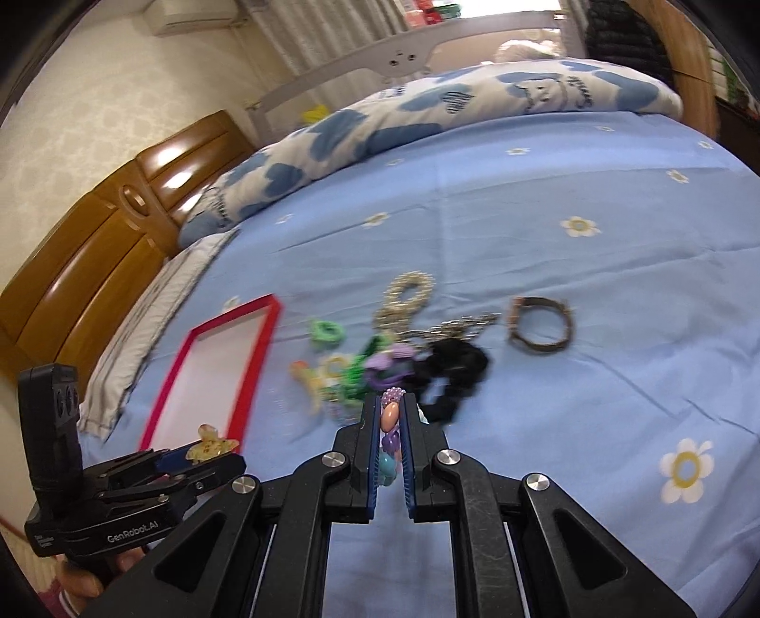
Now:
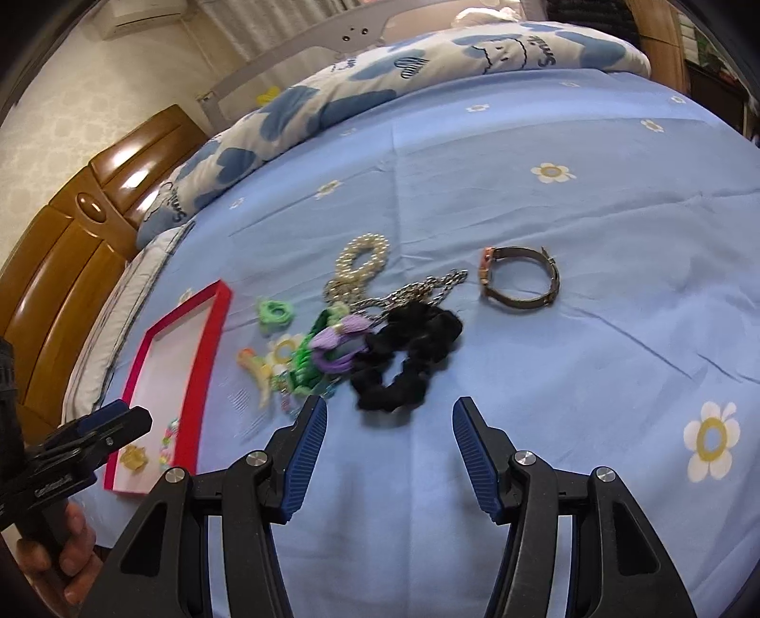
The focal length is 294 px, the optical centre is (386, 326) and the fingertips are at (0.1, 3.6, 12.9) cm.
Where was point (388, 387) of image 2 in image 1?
[427, 406]
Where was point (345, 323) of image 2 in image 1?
[395, 350]
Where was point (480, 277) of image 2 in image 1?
[508, 322]
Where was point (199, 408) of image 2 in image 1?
[246, 409]
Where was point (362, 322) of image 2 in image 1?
[409, 350]
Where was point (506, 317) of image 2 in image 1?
[526, 357]
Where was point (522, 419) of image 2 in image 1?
[530, 441]
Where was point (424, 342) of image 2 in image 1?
[458, 372]
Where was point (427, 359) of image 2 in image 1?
[459, 385]
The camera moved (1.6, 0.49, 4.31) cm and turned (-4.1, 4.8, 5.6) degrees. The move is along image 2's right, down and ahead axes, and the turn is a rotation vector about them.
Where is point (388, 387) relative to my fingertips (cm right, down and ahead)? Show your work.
Match in image 1: (427, 406)
Lens distortion: too large to triangulate
Depth by eye ≈ 16.2 cm
Right of the camera = (x − centre x) × depth / focal length = (388 − 386) × 16.2 / 294 = 0.1 cm
Down from the camera = (y − centre y) × depth / focal length = (387 − 326) × 16.2 / 294 = 3.4 cm
Offset = (right, down, depth) − fingertips = (0.1, 3.4, 16.2) − (0.1, 3.6, 12.9) = (0.0, -0.2, 3.3) cm
Would closing now pinch that exact spot? no
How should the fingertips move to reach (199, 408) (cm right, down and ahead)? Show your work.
Match in image 1: (246, 409)
Lens distortion: too large to triangulate
Depth by eye ≈ 24.0 cm
Right of the camera ≈ -18.6 cm
Down from the camera ≈ 8.1 cm
Offset = (right, down, depth) − fingertips = (-18.6, 8.1, 24.0) − (0.1, 3.6, 12.9) = (-18.7, 4.5, 11.1) cm
Would closing now pinch that exact spot? no
